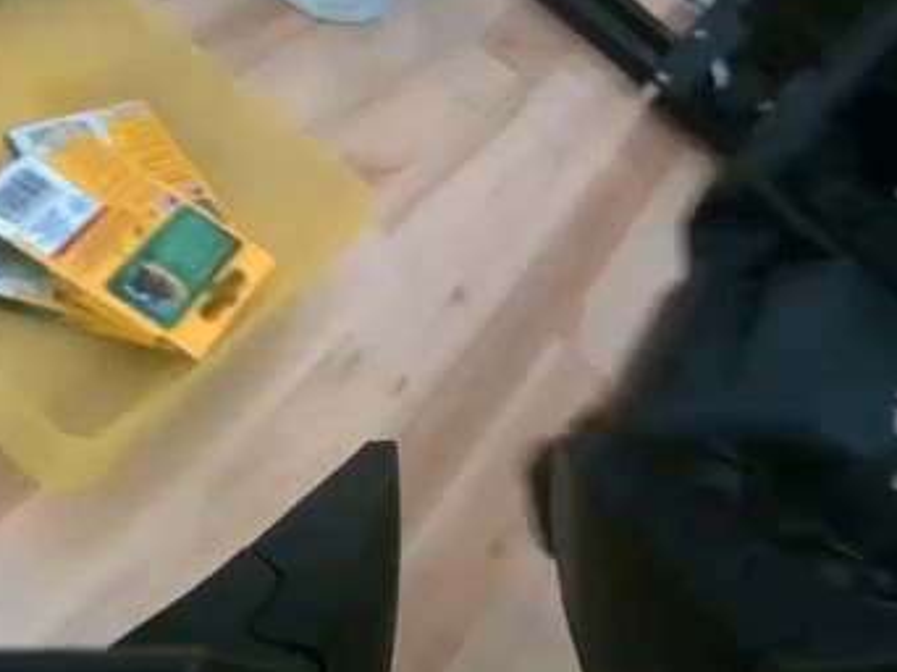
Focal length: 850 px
**Point to any small yellow-orange printed boxes.**
(98, 227)

